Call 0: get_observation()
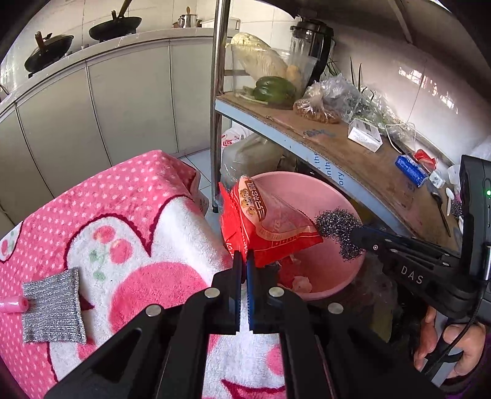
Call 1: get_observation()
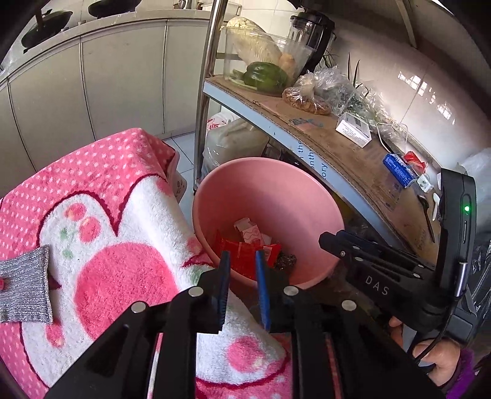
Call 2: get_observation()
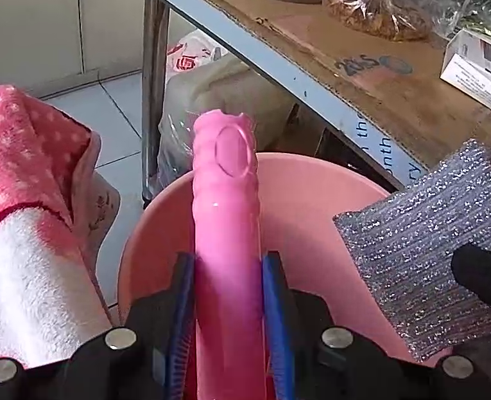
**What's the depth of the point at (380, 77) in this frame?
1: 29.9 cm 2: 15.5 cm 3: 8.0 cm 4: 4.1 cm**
1

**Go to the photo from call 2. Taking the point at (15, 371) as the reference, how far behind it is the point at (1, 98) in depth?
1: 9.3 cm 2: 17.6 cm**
2

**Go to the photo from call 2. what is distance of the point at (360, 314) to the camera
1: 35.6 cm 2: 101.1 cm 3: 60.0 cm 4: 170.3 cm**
1

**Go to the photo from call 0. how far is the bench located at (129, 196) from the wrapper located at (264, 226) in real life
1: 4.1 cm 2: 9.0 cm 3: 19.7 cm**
3

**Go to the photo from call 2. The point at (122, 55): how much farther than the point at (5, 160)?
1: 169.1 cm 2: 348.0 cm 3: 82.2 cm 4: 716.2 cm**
3

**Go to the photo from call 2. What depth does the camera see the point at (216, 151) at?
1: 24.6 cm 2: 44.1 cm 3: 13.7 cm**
3

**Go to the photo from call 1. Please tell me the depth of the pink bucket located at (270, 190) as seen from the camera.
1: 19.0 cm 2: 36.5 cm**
2

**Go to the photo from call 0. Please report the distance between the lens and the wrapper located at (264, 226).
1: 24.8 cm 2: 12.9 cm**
2

